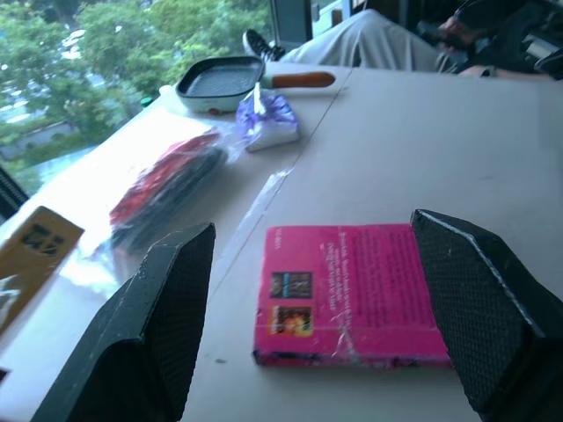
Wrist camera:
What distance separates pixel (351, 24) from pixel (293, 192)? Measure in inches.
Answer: 27.5 in
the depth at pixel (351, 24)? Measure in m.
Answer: 0.931 m
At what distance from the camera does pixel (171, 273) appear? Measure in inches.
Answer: 2.7 in
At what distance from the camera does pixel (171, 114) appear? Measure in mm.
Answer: 660 mm
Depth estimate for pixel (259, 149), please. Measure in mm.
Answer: 532 mm
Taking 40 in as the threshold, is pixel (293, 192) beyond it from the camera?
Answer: No
